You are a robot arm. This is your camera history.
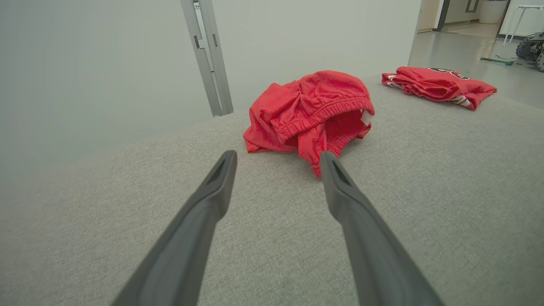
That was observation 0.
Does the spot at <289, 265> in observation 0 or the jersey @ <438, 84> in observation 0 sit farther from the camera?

jersey @ <438, 84> in observation 0

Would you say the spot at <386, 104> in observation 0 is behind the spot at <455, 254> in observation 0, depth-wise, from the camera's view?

Yes.

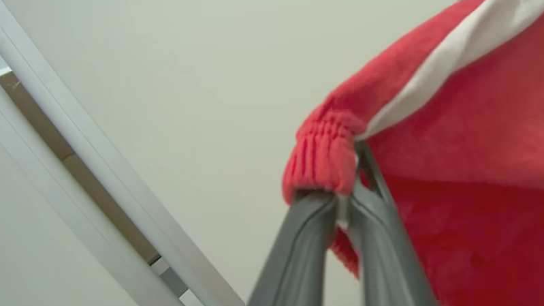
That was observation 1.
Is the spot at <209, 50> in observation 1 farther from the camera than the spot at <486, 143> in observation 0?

Yes.

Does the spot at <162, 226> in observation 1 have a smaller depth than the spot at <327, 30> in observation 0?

Yes.

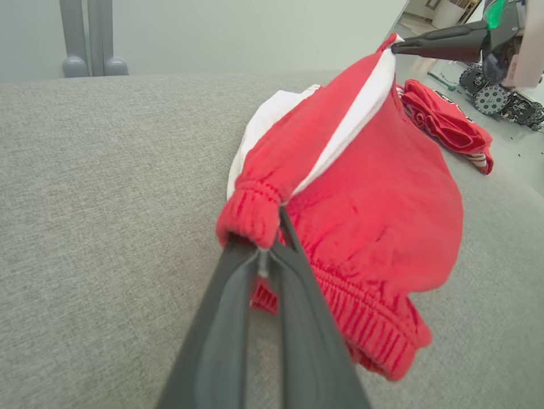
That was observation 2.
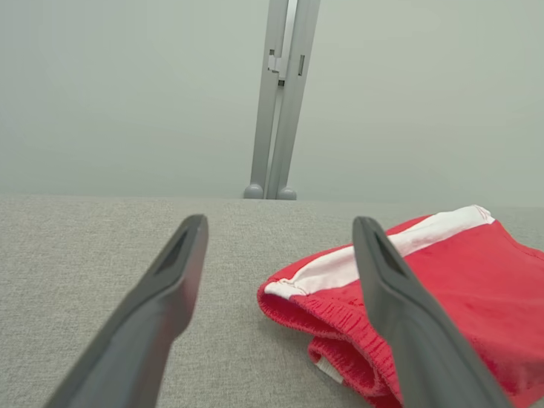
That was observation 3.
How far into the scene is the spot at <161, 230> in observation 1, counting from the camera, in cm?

43.2

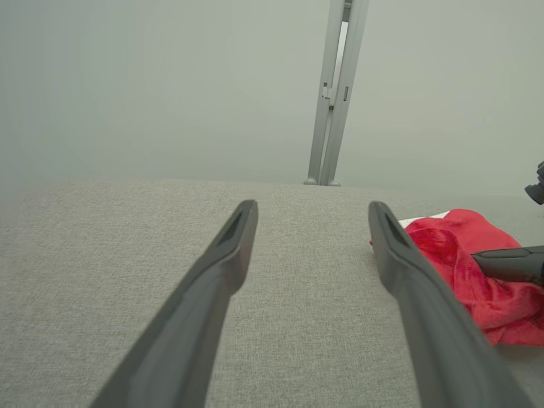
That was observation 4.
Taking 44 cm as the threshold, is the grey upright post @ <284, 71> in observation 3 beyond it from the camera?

Yes.

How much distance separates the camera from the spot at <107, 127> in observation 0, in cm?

62.8

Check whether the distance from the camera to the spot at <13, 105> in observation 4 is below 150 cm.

Yes.

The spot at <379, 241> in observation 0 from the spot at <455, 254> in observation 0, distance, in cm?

18.7

